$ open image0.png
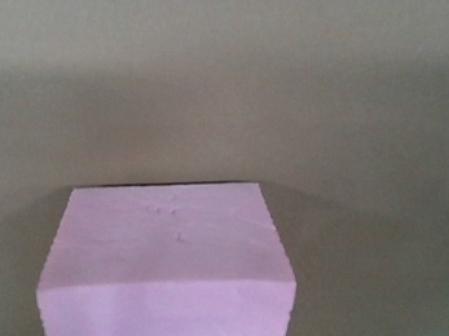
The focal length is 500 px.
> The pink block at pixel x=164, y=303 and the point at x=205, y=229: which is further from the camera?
The point at x=205, y=229.
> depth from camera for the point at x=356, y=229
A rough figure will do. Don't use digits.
Nineteen centimetres.
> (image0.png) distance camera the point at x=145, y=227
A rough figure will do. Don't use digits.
Fourteen centimetres.
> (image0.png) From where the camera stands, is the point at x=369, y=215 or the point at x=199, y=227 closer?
The point at x=199, y=227.
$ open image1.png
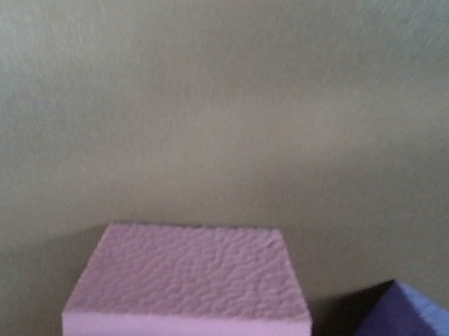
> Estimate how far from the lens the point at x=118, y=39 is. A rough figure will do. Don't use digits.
Sixteen centimetres.
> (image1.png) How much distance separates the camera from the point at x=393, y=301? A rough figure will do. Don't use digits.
Seventeen centimetres.
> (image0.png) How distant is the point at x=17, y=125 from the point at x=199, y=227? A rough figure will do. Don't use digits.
Eight centimetres.
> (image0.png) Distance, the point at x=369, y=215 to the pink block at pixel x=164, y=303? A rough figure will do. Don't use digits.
Nine centimetres.
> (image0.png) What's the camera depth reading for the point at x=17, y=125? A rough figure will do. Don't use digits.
Seventeen centimetres.
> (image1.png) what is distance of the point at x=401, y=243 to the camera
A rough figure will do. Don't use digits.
Eighteen centimetres.
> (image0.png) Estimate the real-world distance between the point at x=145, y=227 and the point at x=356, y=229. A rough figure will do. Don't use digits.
Eight centimetres.
